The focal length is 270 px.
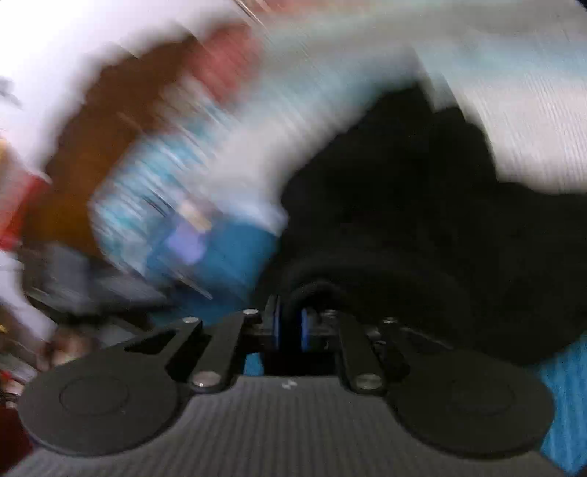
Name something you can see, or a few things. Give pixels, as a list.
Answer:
- pants (404, 220)

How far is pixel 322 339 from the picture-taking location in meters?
0.085

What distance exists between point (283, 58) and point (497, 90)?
0.550m

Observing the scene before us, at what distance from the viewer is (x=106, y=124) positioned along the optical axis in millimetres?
811

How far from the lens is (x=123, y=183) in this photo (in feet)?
2.315

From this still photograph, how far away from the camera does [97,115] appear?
788 millimetres

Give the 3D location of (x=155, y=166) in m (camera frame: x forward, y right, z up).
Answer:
(0.690, -0.371, 0.191)

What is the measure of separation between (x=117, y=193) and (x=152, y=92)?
490 millimetres

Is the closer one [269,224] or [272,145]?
[269,224]

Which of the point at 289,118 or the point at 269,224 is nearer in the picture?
the point at 269,224

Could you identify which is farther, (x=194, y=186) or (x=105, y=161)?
(x=105, y=161)

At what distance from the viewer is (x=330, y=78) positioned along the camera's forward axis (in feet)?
1.600

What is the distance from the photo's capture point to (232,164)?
21.51 inches

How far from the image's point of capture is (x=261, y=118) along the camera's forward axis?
0.622 m

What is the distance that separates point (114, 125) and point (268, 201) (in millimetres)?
855

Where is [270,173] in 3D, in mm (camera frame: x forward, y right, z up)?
(427, -25, 96)

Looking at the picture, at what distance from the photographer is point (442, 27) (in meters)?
0.324

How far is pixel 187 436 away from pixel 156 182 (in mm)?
751
